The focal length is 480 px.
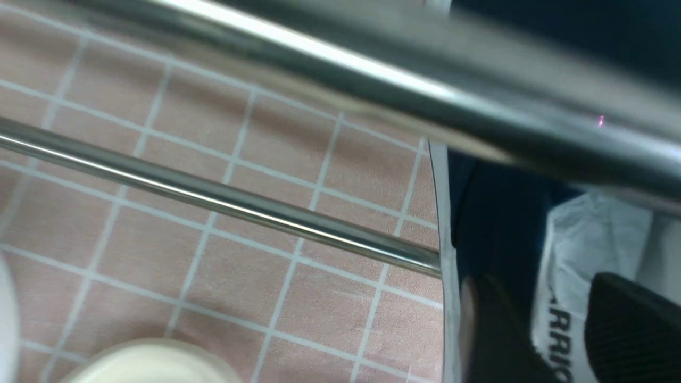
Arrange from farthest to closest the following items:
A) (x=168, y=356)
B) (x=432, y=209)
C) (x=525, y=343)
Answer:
(x=432, y=209) > (x=168, y=356) > (x=525, y=343)

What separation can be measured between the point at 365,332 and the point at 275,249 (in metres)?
0.06

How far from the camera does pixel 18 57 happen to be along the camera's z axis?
0.26 meters

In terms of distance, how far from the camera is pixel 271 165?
262 millimetres

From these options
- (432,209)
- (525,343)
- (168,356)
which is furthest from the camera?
(432,209)

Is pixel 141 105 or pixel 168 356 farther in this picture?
pixel 141 105

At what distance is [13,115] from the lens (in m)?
0.26

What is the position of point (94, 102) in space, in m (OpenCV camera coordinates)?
(-0.132, -0.050, 0.261)

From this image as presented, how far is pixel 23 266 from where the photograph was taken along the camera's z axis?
0.785 ft

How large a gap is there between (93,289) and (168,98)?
10.6 cm

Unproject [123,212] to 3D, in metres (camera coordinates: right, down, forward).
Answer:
(-0.111, 0.009, 0.247)

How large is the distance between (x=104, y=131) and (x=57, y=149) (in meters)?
0.02

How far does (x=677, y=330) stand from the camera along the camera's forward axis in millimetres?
94

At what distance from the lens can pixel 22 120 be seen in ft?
0.84

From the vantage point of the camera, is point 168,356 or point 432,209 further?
point 432,209

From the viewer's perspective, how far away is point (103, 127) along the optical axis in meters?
0.26

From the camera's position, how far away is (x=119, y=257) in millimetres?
243

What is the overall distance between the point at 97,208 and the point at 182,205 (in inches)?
1.66

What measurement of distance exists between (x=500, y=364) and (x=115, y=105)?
0.24m

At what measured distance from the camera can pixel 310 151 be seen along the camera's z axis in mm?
265

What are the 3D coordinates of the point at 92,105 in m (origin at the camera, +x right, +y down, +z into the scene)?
(-0.133, -0.049, 0.261)

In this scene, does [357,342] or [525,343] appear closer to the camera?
[525,343]

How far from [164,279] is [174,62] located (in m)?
0.12
